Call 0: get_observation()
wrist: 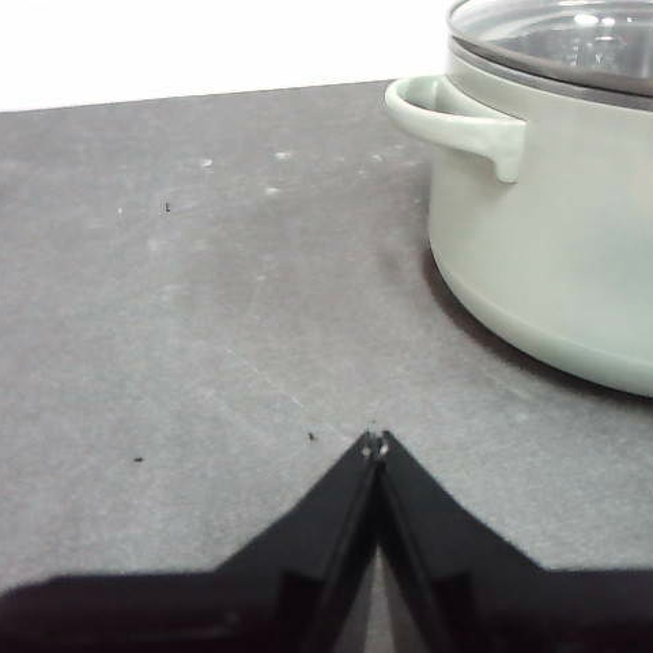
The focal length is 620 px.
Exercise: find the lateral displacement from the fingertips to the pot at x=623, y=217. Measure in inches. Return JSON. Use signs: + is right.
{"right_in": 3.5}
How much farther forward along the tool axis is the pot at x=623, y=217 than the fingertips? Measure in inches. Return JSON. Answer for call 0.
{"answer_in": 4.1}
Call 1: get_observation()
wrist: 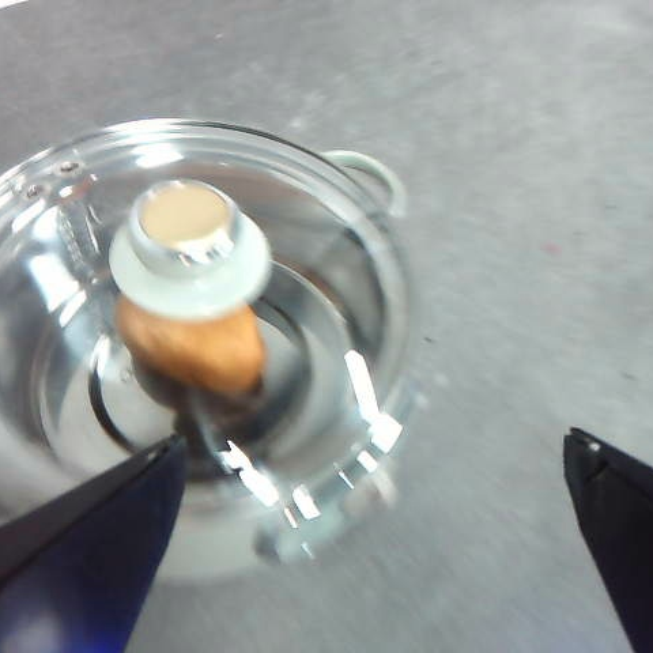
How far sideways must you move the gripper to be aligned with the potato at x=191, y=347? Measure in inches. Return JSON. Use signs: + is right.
{"right_in": -4.0}
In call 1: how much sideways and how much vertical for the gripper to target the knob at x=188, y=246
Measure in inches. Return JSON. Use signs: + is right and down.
{"right_in": -3.1, "down_in": -0.5}
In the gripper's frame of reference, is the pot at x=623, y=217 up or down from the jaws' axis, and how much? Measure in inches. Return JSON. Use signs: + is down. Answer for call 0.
{"down_in": -1.2}
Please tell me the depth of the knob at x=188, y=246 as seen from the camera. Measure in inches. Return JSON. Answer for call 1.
{"answer_in": 10.4}
